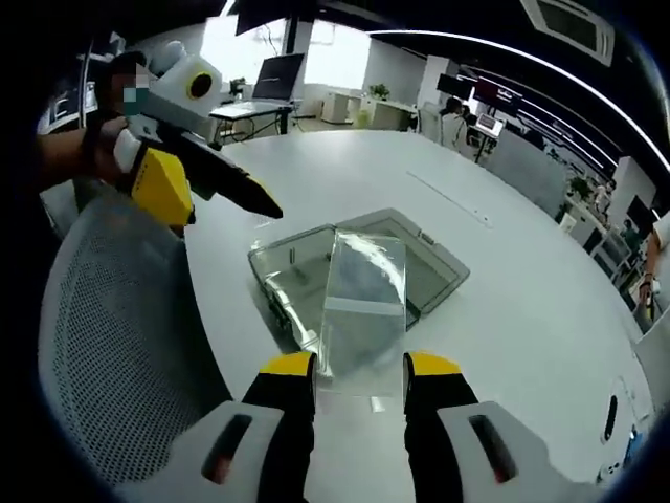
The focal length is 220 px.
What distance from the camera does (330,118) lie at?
3945 mm

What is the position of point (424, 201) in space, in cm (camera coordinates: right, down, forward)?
(16.6, -12.5, 48.6)

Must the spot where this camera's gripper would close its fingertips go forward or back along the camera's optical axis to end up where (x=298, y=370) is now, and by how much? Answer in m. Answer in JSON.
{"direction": "back", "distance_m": 0.046}

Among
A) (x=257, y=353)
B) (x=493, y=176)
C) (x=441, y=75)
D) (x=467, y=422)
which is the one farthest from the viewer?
(x=441, y=75)

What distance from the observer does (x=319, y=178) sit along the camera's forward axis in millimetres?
482

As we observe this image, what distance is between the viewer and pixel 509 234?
46.9 cm

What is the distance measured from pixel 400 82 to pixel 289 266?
6.256 metres

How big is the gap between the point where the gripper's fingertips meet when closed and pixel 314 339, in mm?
109

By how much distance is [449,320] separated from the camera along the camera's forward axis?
26.0cm

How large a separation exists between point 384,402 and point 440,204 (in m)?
0.445

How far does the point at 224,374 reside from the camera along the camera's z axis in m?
0.168

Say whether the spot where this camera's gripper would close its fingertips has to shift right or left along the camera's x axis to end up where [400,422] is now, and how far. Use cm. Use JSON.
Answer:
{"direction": "right", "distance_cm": 3.4}

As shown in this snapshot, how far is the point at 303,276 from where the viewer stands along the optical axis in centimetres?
27.5

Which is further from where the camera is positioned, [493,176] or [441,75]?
[441,75]

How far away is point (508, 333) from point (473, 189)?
54.4cm

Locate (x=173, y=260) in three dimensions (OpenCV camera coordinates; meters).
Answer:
(-0.252, 0.007, 0.234)

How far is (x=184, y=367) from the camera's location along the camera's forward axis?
15.2 cm

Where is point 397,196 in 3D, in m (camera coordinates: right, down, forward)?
(0.099, -0.131, 0.476)

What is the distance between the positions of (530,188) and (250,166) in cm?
123.3

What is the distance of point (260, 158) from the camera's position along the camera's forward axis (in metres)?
0.539

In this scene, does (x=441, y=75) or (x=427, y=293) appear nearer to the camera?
(x=427, y=293)

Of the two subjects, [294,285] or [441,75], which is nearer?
[294,285]

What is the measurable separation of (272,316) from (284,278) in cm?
5.6

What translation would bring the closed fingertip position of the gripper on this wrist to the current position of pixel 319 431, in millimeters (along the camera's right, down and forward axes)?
(-41, 102, 22)

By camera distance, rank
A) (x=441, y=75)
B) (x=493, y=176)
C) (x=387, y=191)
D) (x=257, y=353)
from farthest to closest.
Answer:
1. (x=441, y=75)
2. (x=493, y=176)
3. (x=387, y=191)
4. (x=257, y=353)

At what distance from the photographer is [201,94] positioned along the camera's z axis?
0.380 feet

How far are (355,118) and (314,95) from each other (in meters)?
1.107
